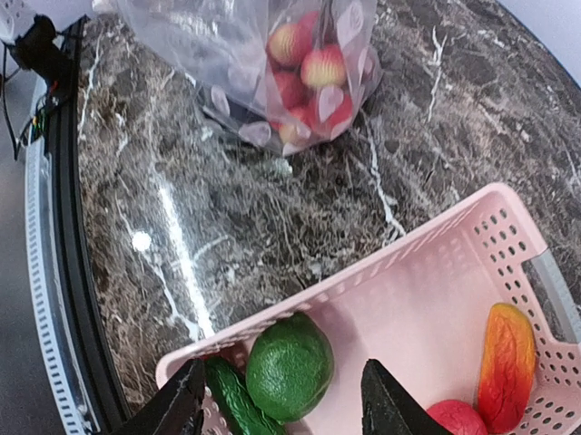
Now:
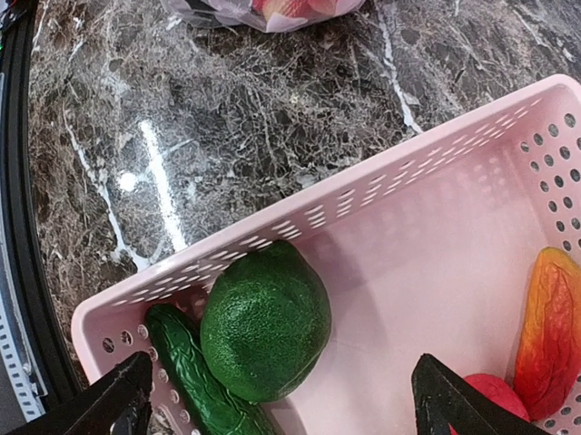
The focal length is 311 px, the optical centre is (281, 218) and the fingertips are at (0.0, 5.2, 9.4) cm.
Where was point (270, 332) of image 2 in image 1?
[294, 370]
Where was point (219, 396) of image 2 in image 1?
[257, 419]
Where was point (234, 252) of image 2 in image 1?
[269, 321]
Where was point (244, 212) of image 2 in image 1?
[271, 290]
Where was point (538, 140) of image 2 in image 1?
[485, 226]
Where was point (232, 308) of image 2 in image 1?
[270, 356]
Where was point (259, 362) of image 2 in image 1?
[287, 390]
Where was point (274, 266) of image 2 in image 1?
[296, 329]
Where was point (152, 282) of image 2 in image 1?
[216, 342]
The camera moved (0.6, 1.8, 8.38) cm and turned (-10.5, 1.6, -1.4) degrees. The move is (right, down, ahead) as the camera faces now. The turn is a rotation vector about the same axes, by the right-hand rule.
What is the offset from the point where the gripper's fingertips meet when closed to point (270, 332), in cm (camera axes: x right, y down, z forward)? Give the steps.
Same point in image 1: (294, 370)
Lens distortion: too large to triangulate
Estimated depth ≈ 13.2 cm
Right of the camera ≈ -0.5 cm
Down from the camera ≈ 5.1 cm
From the fingertips = (right, down, depth) − fingertips = (-0.5, 5.1, 13.2) − (0.0, 5.2, 9.4) = (-0.5, -0.1, 3.8) cm
Would the fingertips close on that exact spot? no
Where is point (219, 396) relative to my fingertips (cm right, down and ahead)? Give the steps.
Same point in image 1: (257, 419)
Lens distortion: too large to triangulate
Estimated depth ≈ 15.5 cm
Right of the camera ≈ -3.6 cm
Down from the camera ≈ 10.2 cm
From the fingertips = (right, down, depth) − fingertips = (-3.6, 10.2, 15.5) − (0.0, 5.2, 9.4) = (-3.6, 5.0, 6.1) cm
Would the fingertips close on that exact spot? no
